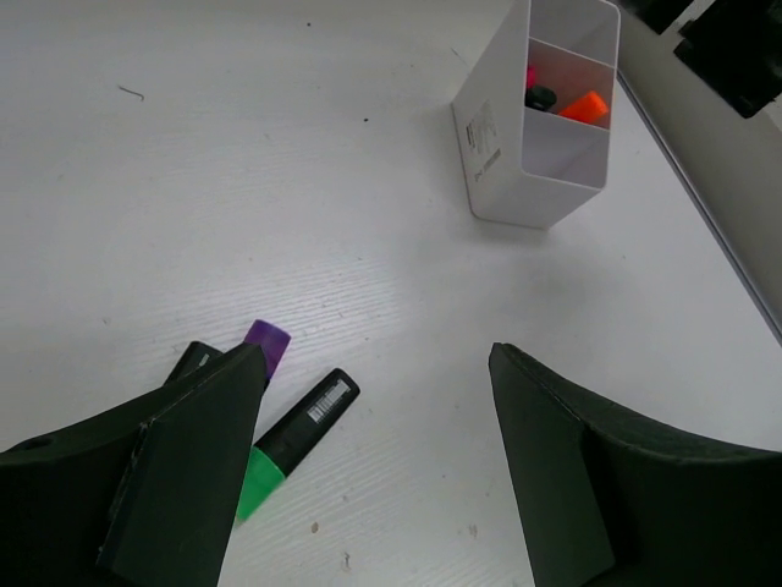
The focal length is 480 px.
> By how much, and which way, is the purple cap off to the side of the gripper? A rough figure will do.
Roughly 7 centimetres to the left.
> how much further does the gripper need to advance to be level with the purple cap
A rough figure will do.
9 centimetres ahead.
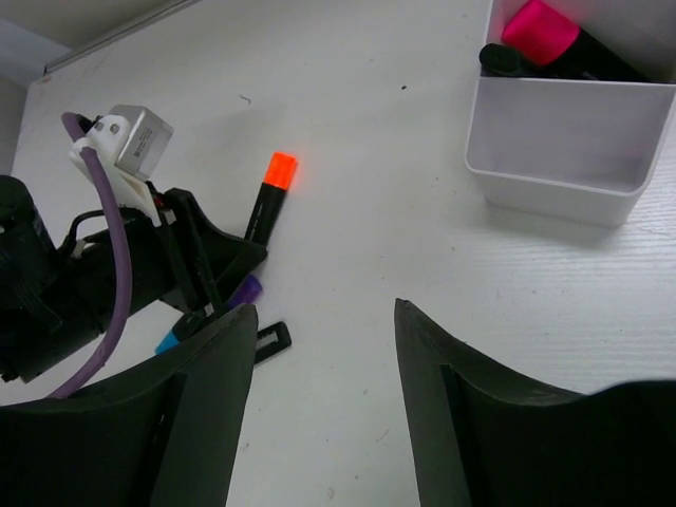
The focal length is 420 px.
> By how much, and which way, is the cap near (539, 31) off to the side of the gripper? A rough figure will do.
Roughly 12 centimetres to the right.
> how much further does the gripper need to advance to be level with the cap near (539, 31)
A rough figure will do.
16 centimetres ahead.
